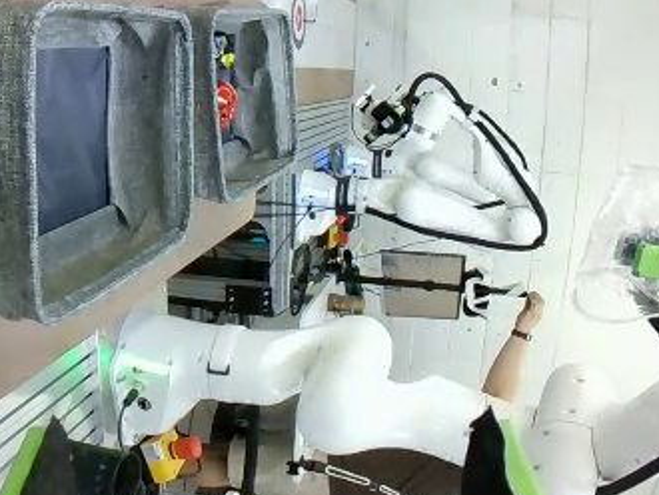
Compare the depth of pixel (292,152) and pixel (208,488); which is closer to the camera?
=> Pixel (292,152).
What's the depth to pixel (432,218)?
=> Approximately 2.07 m.
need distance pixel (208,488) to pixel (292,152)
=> Approximately 0.74 m.
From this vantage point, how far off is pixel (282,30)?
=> Approximately 0.98 m.
